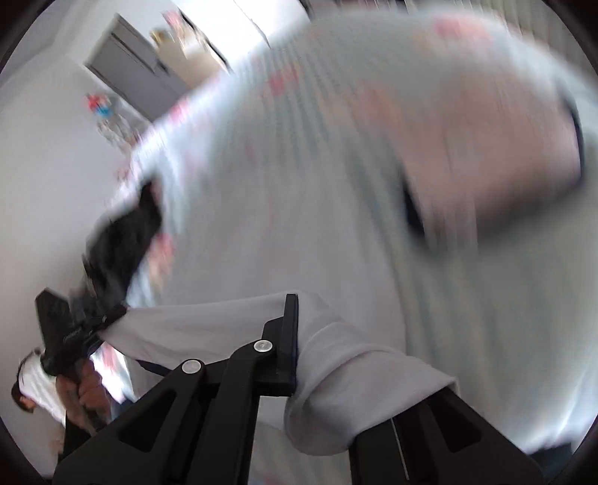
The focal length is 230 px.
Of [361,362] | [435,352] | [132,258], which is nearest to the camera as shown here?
[361,362]

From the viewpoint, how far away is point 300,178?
37.7 centimetres

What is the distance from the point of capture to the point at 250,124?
614 mm

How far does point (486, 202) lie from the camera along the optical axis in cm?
15.8

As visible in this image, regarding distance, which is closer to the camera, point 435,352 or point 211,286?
point 435,352

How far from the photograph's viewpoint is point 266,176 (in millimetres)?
439

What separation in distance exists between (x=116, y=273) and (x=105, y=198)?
2246mm

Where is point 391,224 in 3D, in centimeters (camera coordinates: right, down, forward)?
(11.3, -2.4, 25.7)

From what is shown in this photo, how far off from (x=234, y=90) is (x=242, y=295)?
2.997ft

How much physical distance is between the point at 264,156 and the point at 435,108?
364 mm

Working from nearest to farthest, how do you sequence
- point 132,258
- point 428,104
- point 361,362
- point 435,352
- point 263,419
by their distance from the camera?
point 361,362, point 435,352, point 263,419, point 428,104, point 132,258

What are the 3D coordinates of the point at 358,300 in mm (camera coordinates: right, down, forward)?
(66, 59, 233)

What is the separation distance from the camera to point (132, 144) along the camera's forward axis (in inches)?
82.23

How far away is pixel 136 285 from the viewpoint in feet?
1.654

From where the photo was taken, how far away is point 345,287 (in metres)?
0.248

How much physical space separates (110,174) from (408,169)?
2.921 m

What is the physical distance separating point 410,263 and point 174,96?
9.920 ft

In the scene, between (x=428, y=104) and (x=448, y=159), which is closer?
(x=448, y=159)

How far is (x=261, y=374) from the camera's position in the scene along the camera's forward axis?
2.74 inches

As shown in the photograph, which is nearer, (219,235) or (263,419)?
(263,419)

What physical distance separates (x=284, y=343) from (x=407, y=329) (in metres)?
0.161

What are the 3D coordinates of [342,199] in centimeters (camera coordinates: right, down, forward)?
(6.4, -6.3, 31.2)

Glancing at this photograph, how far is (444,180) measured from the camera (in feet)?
0.641
